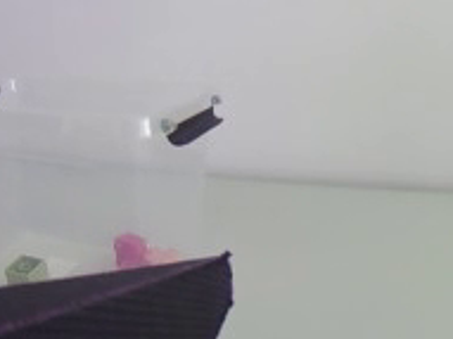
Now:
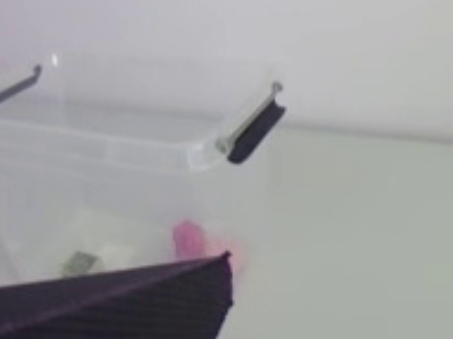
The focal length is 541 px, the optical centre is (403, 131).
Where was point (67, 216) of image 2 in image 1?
[17, 207]
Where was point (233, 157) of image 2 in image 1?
[175, 139]
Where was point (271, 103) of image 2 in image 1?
[210, 110]
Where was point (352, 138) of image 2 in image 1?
[283, 184]
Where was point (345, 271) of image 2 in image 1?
[278, 280]
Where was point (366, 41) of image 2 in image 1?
[295, 91]
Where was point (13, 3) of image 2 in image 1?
out of view
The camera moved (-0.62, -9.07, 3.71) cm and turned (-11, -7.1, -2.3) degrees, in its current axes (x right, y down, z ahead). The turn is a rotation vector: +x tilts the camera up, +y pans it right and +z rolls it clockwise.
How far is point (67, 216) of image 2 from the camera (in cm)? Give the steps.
Match in image 1: (17, 207)
Lens distortion: too large to triangulate
Depth by eye: about 36.6 cm
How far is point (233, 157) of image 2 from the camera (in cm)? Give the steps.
Match in image 1: (175, 139)
Lens distortion: too large to triangulate
Depth by eye: about 34.6 cm
